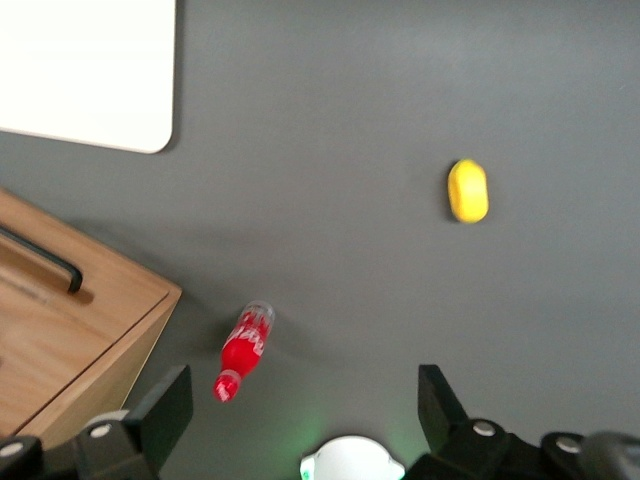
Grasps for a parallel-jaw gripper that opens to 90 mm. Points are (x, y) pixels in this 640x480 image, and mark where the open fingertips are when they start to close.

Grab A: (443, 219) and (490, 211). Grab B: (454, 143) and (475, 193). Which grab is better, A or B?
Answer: A

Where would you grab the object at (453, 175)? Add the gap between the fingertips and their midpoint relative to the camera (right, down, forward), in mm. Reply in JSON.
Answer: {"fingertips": [[442, 193], [487, 187]], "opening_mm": 61, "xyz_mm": [192, -68, 525]}

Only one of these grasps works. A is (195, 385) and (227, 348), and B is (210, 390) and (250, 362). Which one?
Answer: B

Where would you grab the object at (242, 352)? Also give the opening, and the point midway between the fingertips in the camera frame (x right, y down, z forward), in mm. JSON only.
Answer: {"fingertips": [[213, 364], [251, 379]], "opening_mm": 50, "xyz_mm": [-112, 160, 467]}

